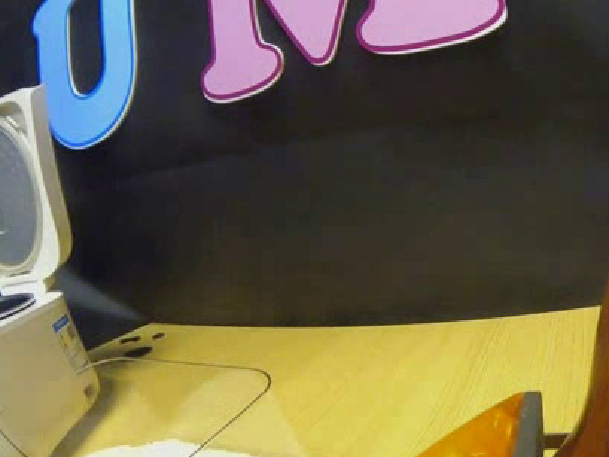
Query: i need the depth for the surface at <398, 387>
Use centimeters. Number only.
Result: 43.9
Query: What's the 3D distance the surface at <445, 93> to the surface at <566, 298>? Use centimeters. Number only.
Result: 29.8
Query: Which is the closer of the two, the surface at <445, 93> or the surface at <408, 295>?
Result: surface at <445, 93>
